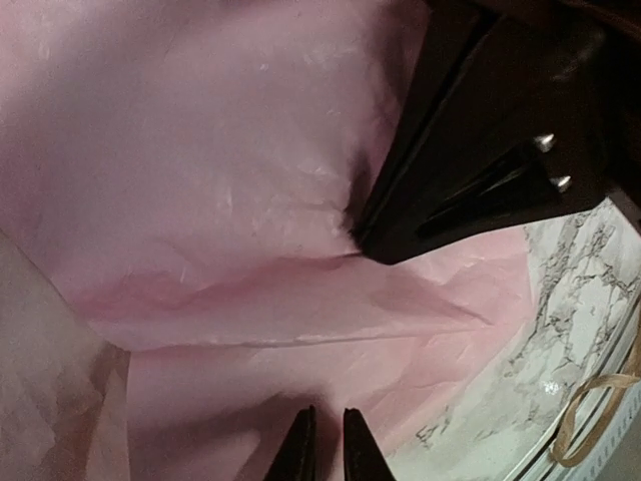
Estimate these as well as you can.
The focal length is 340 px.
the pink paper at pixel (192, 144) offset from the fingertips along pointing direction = 4.4 cm
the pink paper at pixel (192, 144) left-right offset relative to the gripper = Left 4.5 cm
